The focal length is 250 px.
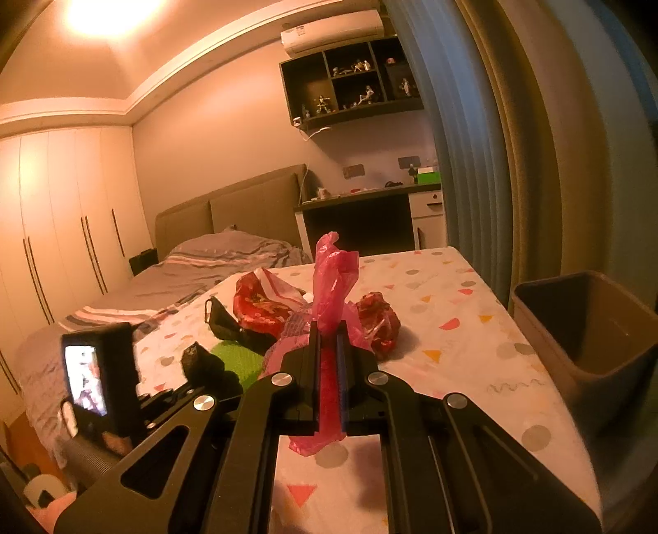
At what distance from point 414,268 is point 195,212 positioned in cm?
218.0

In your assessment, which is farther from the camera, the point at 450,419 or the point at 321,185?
the point at 321,185

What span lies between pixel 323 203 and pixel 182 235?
155.8 centimetres

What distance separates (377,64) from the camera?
1344mm

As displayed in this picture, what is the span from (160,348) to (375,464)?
1.561 feet

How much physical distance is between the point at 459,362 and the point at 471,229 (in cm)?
78.5

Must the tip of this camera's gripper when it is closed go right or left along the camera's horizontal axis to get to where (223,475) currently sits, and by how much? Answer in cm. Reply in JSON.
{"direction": "left", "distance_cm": 2.4}

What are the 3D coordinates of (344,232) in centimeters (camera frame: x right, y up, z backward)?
(11.0, 25.0, -176.1)

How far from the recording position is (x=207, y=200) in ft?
6.901

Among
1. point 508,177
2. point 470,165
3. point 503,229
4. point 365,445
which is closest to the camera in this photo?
point 365,445

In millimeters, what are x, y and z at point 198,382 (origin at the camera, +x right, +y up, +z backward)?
(-128, -112, -207)

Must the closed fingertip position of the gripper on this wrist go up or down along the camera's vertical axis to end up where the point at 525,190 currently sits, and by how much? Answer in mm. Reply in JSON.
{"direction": "up", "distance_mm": 195}

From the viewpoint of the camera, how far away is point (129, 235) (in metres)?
2.333

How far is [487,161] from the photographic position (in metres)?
0.551

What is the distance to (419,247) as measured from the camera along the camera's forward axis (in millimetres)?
1445

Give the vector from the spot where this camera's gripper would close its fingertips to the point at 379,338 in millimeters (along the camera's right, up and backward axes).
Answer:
(64, -52, -182)

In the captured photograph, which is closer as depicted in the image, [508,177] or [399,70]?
[508,177]

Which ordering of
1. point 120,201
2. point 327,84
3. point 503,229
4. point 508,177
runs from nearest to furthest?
point 508,177, point 503,229, point 327,84, point 120,201

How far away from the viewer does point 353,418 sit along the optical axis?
2.44 inches

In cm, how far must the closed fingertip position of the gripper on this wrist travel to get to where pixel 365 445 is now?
14.4

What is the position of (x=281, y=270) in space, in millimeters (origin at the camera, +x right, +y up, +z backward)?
(-150, -6, -803)

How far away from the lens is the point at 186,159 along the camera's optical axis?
215.7 centimetres

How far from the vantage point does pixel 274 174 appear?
76.80 inches

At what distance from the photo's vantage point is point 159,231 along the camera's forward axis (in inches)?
89.98

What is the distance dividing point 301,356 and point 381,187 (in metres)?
1.999

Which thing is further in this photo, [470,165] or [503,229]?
[470,165]

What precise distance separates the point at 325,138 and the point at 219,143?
1022 millimetres
